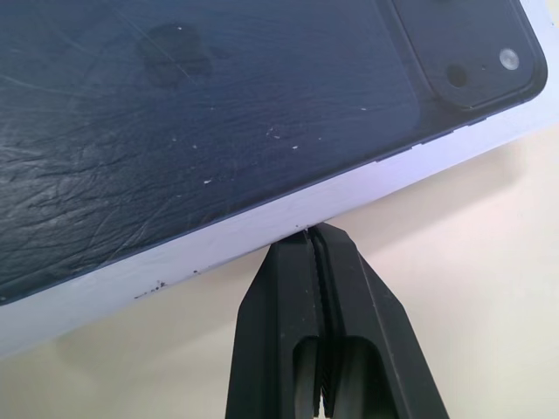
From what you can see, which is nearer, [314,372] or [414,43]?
[314,372]

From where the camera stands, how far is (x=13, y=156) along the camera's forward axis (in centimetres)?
7.2

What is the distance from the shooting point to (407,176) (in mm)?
90

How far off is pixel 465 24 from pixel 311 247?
0.279 ft

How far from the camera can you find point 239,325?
2.64 inches

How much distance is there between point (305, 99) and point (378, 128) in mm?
22

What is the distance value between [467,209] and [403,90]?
0.074 m

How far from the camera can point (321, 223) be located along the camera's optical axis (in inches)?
3.50

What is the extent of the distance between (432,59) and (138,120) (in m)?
0.084

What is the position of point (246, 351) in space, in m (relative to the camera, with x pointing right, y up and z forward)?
(-0.005, -0.025, 0.060)

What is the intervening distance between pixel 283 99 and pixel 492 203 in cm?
11.3

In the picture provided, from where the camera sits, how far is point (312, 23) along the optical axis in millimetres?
92

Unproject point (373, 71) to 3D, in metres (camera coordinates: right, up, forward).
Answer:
(0.027, 0.038, 0.095)

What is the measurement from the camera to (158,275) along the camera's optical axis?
0.072 m

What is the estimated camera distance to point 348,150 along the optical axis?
90 millimetres

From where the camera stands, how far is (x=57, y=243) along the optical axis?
7.2cm

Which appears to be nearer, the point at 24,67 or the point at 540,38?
the point at 24,67

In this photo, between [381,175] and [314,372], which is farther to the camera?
[381,175]

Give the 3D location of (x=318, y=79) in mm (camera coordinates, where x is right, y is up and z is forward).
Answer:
(11, 34, 91)

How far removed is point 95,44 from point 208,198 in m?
0.044

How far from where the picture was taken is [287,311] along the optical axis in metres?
0.063
